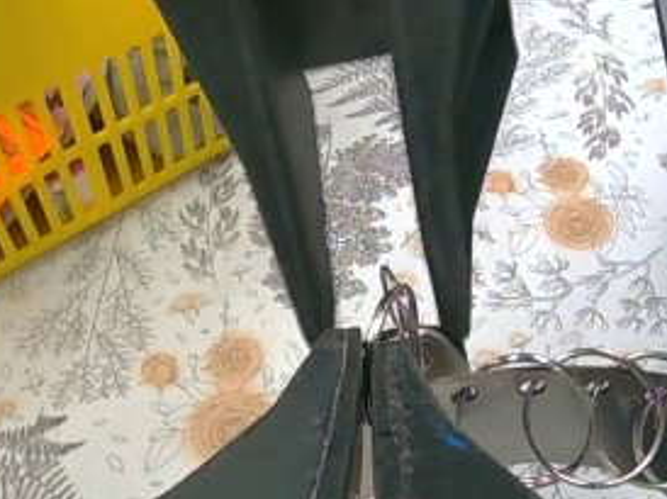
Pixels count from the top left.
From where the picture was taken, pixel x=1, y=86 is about 463 millimetres away.
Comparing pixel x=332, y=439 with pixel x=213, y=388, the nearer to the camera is pixel x=332, y=439.
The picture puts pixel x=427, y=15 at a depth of 169 millimetres.
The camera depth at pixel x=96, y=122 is 522 millimetres.
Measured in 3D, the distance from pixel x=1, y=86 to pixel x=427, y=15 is 344 millimetres.
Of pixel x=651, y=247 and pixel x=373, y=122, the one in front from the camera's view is pixel x=651, y=247.
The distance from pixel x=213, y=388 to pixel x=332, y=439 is 389 millimetres.
